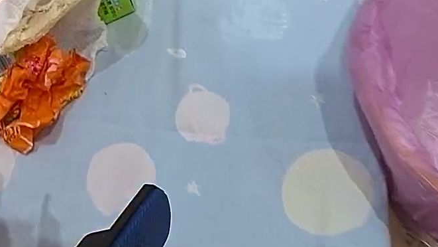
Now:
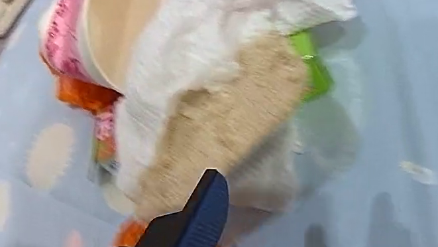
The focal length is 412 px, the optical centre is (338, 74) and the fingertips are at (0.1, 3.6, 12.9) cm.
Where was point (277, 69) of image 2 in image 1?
out of view
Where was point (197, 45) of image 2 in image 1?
out of view
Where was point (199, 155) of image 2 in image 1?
[42, 27]
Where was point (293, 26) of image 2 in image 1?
out of view
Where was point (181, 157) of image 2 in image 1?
[32, 27]
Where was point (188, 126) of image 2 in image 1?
[40, 14]
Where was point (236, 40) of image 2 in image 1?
out of view
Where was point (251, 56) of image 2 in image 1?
out of view
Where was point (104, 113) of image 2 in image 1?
out of view
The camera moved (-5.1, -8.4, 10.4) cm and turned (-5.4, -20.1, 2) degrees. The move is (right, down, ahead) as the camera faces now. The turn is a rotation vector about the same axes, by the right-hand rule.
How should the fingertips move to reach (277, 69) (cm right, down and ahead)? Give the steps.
Match in image 1: out of view, so can't triangulate
Depth ~ 16.6 cm
Right of the camera = (x - centre x) * depth / focal length = (277 - 338) * 16.6 / 412 = -2.5 cm
Down from the camera = (y - centre y) * depth / focal length = (69 - 74) * 16.6 / 412 = -0.2 cm
From the fingertips = (right, down, depth) - fingertips = (-2.5, -0.2, 16.6) - (0.1, 3.6, 12.9) = (-2.6, -3.8, 3.7) cm
Between the fingers? no
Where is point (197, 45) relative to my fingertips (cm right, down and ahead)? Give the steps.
Match in image 1: out of view, so can't triangulate
Depth ~ 17.4 cm
Right of the camera ~ -6.3 cm
Down from the camera ~ -1.3 cm
From the fingertips = (right, down, depth) - fingertips = (-6.3, -1.3, 17.4) - (0.1, 3.6, 12.9) = (-6.4, -4.9, 4.5) cm
Between the fingers? no
